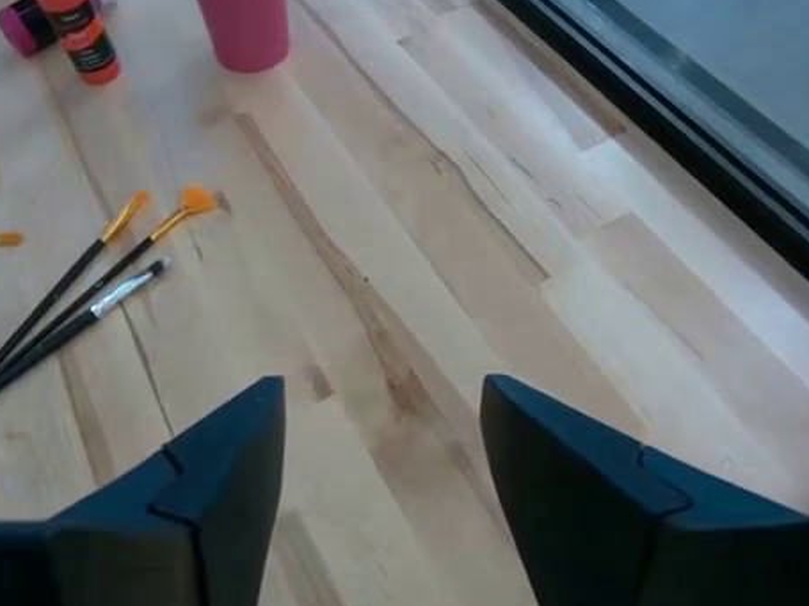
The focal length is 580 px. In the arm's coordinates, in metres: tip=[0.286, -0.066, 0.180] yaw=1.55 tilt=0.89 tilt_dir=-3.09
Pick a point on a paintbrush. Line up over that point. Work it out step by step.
Paintbrush: pixel (63, 336)
Going straight down, the gripper lands at: (405, 550)
Error right in the image ~ -0.189 m
Error up in the image ~ 0.115 m
Image right, in the arm's axes = (cos(yaw), sin(yaw)) = (cos(1.55), sin(1.55)) = (0.021, 1.000)
Image up, in the arm's axes = (-sin(yaw), cos(yaw)) = (-1.000, 0.021)
Move = error right * image right + error up * image up = -0.189 * (0.021, 1.000) + 0.115 * (-1.000, 0.021) = (-0.119, -0.187) m
Target = tip + move = (0.286, -0.066) + (-0.119, -0.187) = (0.167, -0.253) m
Distance to move = sqrt((-0.119)**2 + (-0.187)**2) = 0.222 m
Lined up before the move (within 0.02 m)? 0.222 >= 0.02, so no
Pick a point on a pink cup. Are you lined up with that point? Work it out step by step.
Pink cup: pixel (240, 41)
Going straight down, the gripper lands at: (405, 550)
Error right in the image ~ -0.099 m
Error up in the image ~ 0.339 m
Image right, in the arm's axes = (cos(yaw), sin(yaw)) = (cos(1.55), sin(1.55)) = (0.021, 1.000)
Image up, in the arm's axes = (-sin(yaw), cos(yaw)) = (-1.000, 0.021)
Move = error right * image right + error up * image up = -0.099 * (0.021, 1.000) + 0.339 * (-1.000, 0.021) = (-0.341, -0.092) m
Target = tip + move = (0.286, -0.066) + (-0.341, -0.092) = (-0.055, -0.158) m
Distance to move = sqrt((-0.341)**2 + (-0.092)**2) = 0.353 m
Lined up (within 0.02 m)? 0.353 >= 0.02, so no
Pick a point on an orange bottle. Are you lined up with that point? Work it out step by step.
Orange bottle: pixel (89, 43)
Going straight down, the gripper lands at: (405, 550)
Error right in the image ~ -0.206 m
Error up in the image ~ 0.334 m
Image right, in the arm's axes = (cos(yaw), sin(yaw)) = (cos(1.55), sin(1.55)) = (0.021, 1.000)
Image up, in the arm's axes = (-sin(yaw), cos(yaw)) = (-1.000, 0.021)
Move = error right * image right + error up * image up = -0.206 * (0.021, 1.000) + 0.334 * (-1.000, 0.021) = (-0.338, -0.199) m
Target = tip + move = (0.286, -0.066) + (-0.338, -0.199) = (-0.052, -0.265) m
Distance to move = sqrt((-0.338)**2 + (-0.199)**2) = 0.392 m
Lined up (within 0.02 m)? 0.392 >= 0.02, so no
